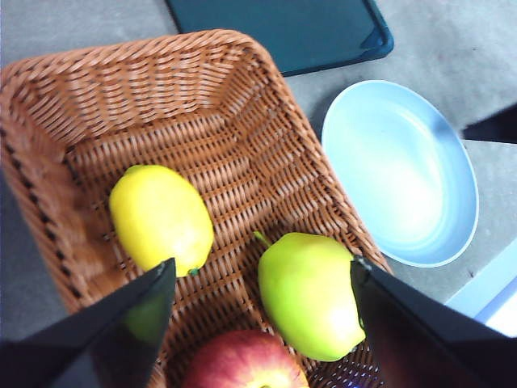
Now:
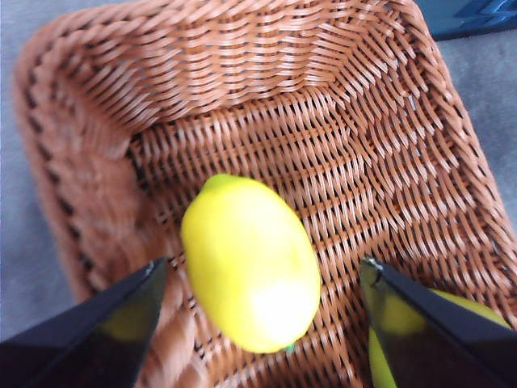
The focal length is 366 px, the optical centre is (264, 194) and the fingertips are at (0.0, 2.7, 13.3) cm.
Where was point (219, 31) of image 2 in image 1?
[127, 70]
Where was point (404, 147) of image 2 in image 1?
[271, 144]
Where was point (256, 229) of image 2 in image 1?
[162, 194]
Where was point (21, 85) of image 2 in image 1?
out of view
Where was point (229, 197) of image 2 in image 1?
[142, 176]
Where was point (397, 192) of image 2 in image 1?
[271, 176]
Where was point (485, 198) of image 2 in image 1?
[323, 169]
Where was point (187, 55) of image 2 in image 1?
[105, 86]
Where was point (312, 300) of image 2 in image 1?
[207, 242]
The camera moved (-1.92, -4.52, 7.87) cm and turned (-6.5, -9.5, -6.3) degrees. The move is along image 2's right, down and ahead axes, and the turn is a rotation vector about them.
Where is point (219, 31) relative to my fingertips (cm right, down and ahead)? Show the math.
In image 1: (127, 70)
Lens distortion: small, but the shift is too small to rely on once the turn is undone
Estimated depth ≈ 17.4 cm
Right of the camera = (x − centre x) × depth ÷ focal length = (219 − 264) × 17.4 ÷ 366 = -2.1 cm
Down from the camera = (y − centre y) × depth ÷ focal length = (31 − 194) × 17.4 ÷ 366 = -7.7 cm
Offset = (right, down, depth) − fingertips = (-2.1, -7.7, 17.4) − (0.0, 2.7, 13.3) = (-2.1, -10.4, 4.1) cm
Between the fingers? no
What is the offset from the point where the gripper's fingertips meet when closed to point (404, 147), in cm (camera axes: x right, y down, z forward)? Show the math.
In image 1: (271, 144)
Lens distortion: small
Corrected for the turn = (271, 144) rotated by (6.5, 9.5, 6.3) degrees = (341, 104)
Disparity in x = 341 − 404 = -63 px
Pixels from centre = 341 − 264 = 77 px
Depth = (focal length × move right − pixels from centre × move ahead) ÷ disparity = (366 × (-1.92) − 77 × 7.87) ÷ (-63) = (-702.72 − 605.99) ÷ (-63) = -1308.71 ÷ (-63) = 20.8 cm
Right of the camera = (x − centre x) × depth ÷ focal length = (404 − 264) × 20.8 ÷ 366 = 8.0 cm
Down from the camera = (y − centre y) × depth ÷ focal length = (147 − 194) × 20.8 ÷ 366 = -2.7 cm
Offset = (right, down, depth) − fingertips = (8.0, -2.7, 20.8) − (0.0, 2.7, 13.3) = (8.0, -5.4, 7.5) cm
Between the fingers? no
